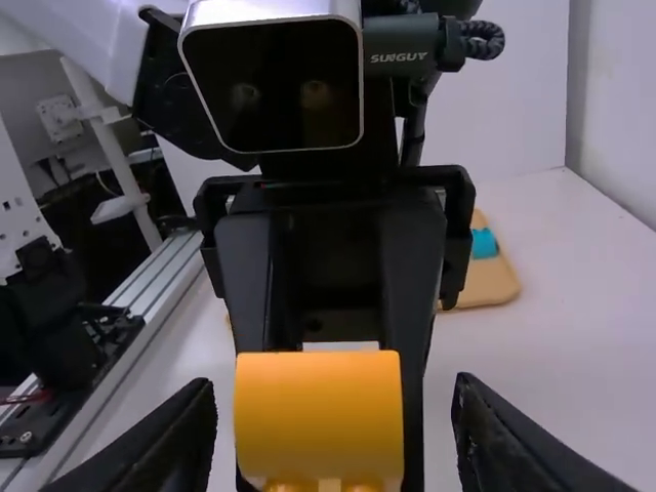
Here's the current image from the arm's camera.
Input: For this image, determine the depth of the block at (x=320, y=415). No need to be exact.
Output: 7cm.
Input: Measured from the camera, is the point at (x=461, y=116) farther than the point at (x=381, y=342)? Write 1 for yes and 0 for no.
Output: 1
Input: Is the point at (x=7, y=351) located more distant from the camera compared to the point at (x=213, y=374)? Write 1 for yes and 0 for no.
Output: 0
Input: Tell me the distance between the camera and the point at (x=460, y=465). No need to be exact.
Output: 9cm.
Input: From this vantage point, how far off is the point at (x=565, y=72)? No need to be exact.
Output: 70cm.
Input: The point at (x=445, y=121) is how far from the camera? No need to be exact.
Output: 76cm.
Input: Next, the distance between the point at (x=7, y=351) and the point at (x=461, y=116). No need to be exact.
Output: 75cm.
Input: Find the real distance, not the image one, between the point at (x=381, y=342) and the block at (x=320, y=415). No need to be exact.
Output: 4cm.
